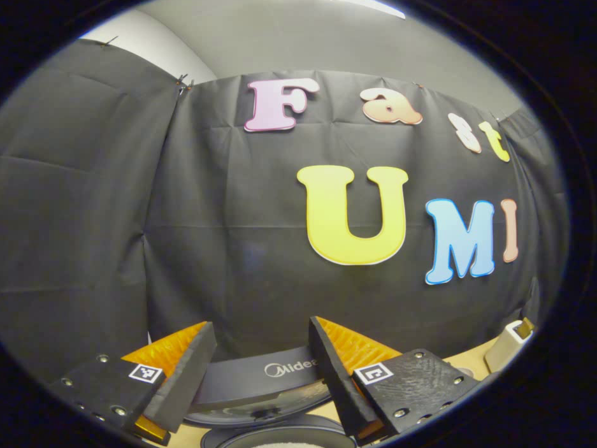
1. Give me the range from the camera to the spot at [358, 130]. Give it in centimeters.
~65.4 cm
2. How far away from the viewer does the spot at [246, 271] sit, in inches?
~23.5 in
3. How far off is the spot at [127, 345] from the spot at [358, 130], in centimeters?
~122.5 cm
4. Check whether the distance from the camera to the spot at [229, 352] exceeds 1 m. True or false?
False
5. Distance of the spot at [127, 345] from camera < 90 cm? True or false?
True
